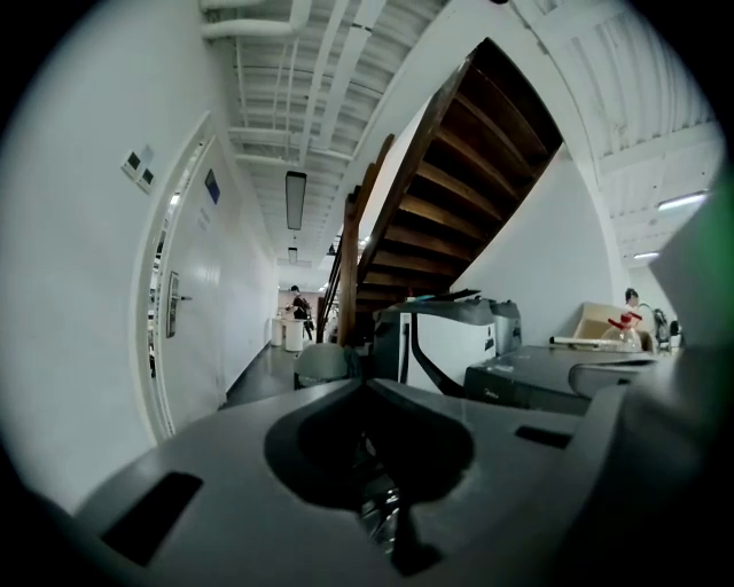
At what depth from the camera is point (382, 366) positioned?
3.236 ft

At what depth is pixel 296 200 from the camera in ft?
5.739

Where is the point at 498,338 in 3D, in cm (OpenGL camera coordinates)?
(99.8, -33.4, -106.9)

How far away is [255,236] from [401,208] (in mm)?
2199

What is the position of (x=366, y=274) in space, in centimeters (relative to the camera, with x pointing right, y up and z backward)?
(2.8, 18.8, -167.6)

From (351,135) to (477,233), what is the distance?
1552mm

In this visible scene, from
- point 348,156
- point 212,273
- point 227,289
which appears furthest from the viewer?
point 227,289

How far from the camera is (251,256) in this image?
7.252 ft

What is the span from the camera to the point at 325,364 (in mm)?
1130

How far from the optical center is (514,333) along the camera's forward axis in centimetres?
106.3

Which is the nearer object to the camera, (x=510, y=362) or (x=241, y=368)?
(x=510, y=362)

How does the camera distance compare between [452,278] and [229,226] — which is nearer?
[229,226]

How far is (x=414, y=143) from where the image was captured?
2.966 ft

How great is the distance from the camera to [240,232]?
1.612m

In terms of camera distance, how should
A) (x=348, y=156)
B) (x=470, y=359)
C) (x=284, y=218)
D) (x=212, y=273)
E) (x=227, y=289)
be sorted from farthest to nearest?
(x=284, y=218)
(x=227, y=289)
(x=348, y=156)
(x=212, y=273)
(x=470, y=359)

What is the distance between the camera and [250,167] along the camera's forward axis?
1486 mm

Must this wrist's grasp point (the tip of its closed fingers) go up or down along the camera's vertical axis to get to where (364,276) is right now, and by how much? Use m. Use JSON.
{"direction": "up", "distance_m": 0.221}

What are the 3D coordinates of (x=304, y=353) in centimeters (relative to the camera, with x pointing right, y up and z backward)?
(-41.3, -42.1, -114.0)

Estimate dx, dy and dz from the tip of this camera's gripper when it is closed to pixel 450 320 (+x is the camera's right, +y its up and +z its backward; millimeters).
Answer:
(378, -66, -607)

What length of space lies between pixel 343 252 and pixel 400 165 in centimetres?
99.4

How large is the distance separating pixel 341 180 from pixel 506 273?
2.117 metres

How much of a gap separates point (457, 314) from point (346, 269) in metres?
1.226

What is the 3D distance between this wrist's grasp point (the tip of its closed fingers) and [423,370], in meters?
0.768

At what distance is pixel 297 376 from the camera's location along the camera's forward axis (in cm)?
123.6

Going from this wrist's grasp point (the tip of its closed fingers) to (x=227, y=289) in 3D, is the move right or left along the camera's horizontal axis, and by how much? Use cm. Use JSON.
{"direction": "left", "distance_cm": 136.3}

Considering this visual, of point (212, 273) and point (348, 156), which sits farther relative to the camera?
point (348, 156)

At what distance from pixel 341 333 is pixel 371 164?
1.652 metres
